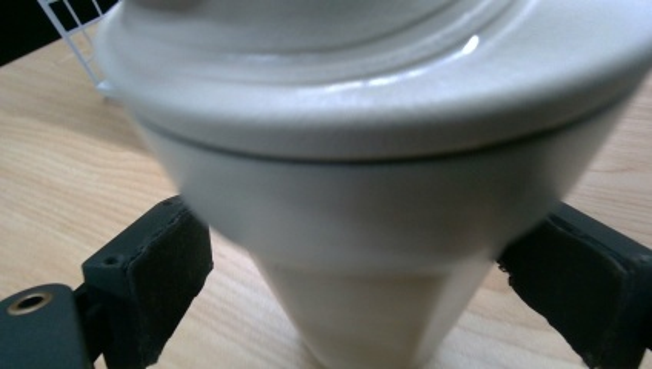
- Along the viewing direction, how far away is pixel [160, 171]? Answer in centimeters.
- 24.8 cm
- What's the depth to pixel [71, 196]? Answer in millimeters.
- 242 mm
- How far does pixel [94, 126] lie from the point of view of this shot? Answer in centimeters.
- 30.5 cm
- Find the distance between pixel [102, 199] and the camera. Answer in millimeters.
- 236 mm
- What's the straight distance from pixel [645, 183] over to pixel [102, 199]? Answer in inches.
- 13.6 in
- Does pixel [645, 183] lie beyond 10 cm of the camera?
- yes
